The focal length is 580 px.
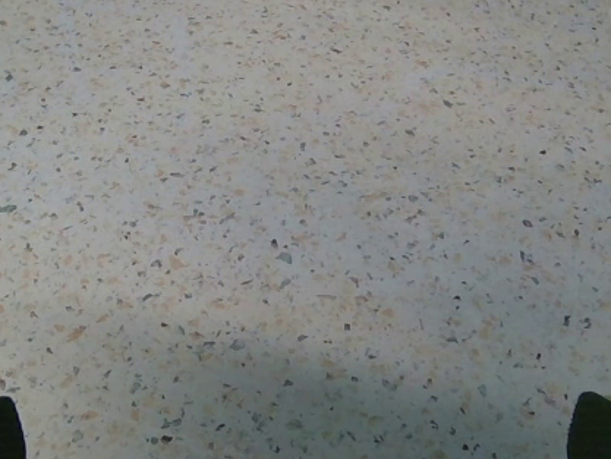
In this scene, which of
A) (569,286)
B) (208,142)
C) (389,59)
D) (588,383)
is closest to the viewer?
(588,383)

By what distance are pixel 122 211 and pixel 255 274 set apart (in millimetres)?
54

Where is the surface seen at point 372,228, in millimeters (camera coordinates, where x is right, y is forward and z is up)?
(24, 207, 1)

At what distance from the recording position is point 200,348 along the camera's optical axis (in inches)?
6.90

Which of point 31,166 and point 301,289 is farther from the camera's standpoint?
point 31,166

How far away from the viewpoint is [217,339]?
177 mm

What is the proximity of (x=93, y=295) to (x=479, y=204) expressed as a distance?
0.462 feet

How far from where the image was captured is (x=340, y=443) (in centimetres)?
16.2

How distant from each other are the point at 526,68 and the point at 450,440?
180 millimetres

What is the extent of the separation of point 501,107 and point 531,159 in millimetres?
30

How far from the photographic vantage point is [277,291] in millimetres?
189

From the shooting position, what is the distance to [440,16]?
0.287m

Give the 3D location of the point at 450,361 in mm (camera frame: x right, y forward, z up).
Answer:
(45, 179, -40)

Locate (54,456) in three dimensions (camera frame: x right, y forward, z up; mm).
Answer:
(-68, 154, -61)

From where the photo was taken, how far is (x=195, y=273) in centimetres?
19.1

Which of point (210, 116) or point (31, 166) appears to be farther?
point (210, 116)

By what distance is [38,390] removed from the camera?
16.4cm

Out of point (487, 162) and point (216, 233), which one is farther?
point (487, 162)

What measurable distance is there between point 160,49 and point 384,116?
0.107 meters

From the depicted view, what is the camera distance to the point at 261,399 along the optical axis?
0.549 feet

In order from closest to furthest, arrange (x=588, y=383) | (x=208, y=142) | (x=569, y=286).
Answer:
(x=588, y=383) → (x=569, y=286) → (x=208, y=142)

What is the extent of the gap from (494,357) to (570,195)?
80 millimetres

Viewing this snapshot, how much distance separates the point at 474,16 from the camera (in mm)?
289
